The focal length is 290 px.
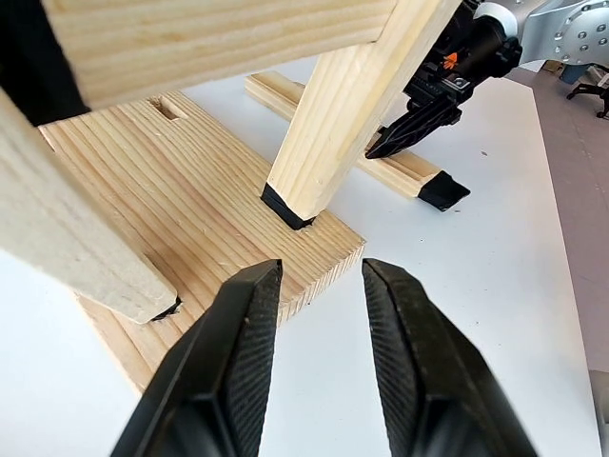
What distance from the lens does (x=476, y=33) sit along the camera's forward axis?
237mm

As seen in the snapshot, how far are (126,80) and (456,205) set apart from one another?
26.9 centimetres

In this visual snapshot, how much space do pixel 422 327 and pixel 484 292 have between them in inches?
7.06

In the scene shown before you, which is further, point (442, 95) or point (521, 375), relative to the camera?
point (442, 95)

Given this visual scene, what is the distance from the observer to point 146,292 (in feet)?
0.375

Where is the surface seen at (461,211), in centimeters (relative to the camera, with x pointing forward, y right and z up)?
(26.3, 13.4, 3.3)

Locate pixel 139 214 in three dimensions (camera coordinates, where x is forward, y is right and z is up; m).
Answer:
(0.167, -0.101, 0.019)

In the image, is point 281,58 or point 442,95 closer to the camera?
point 281,58

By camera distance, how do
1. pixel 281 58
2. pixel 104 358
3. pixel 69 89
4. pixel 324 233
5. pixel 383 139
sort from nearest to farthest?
pixel 69 89 < pixel 281 58 < pixel 104 358 < pixel 324 233 < pixel 383 139

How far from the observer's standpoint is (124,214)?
165 mm

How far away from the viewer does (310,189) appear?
16.5 cm

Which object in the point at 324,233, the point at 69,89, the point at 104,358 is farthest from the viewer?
the point at 324,233

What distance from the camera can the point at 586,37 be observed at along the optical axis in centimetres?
22.1

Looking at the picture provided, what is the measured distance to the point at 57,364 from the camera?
0.131 metres

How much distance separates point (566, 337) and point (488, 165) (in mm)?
200

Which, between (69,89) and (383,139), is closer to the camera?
(69,89)

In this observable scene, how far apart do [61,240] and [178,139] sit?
16.6 centimetres

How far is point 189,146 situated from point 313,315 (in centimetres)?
15.4

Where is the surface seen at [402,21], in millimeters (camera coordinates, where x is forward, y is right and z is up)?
(110, 34, 86)

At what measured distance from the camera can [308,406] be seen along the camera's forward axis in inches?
5.54

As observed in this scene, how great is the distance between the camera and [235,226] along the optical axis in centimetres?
17.7

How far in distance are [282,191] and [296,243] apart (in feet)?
0.109

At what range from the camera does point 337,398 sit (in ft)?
0.475
